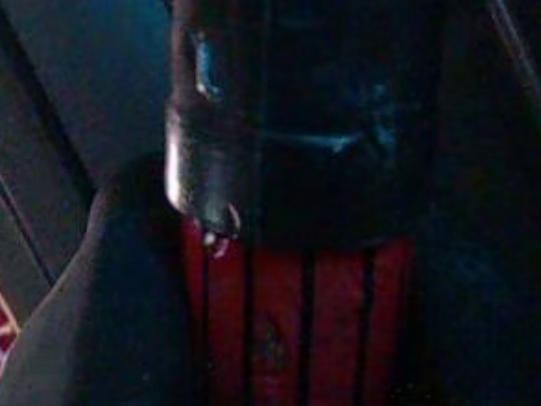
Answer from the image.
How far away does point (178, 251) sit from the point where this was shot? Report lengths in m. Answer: 0.070m
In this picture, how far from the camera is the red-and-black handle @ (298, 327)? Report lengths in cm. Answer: 6.4cm
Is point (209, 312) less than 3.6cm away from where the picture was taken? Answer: No
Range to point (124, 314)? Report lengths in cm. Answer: 6.3cm
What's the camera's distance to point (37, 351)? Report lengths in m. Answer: 0.062m
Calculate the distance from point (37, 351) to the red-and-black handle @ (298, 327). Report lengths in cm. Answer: 2.2cm
